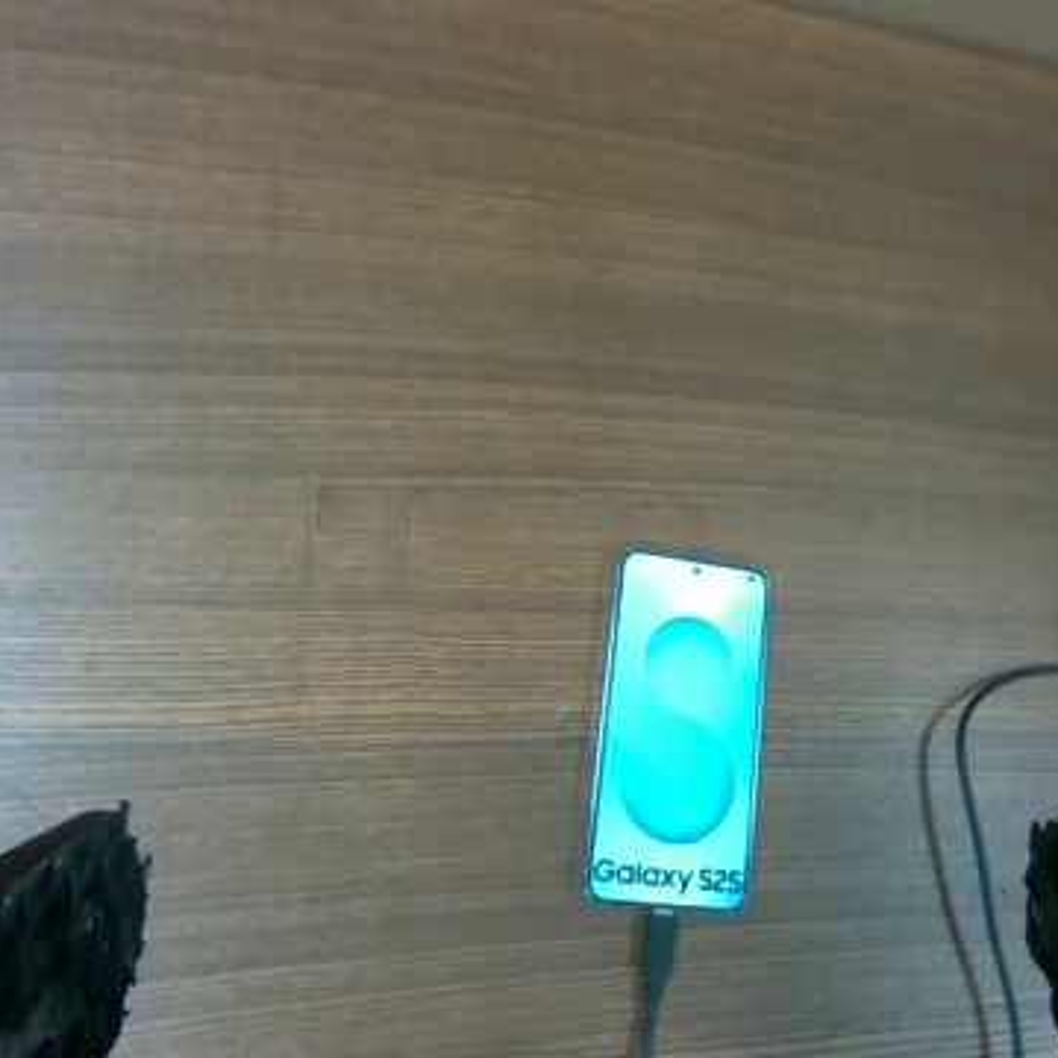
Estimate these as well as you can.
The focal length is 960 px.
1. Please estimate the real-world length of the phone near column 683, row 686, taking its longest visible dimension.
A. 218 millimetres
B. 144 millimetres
B. 144 millimetres
